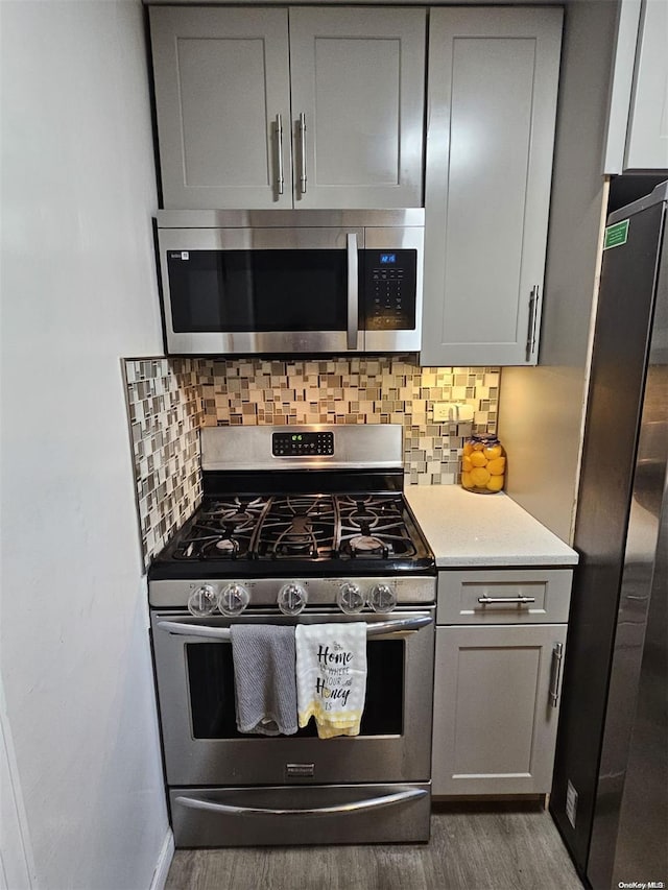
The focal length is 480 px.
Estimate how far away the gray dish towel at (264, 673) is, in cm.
131.5
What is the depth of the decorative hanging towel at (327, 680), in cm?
131.2
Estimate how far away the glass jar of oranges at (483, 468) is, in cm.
188.4
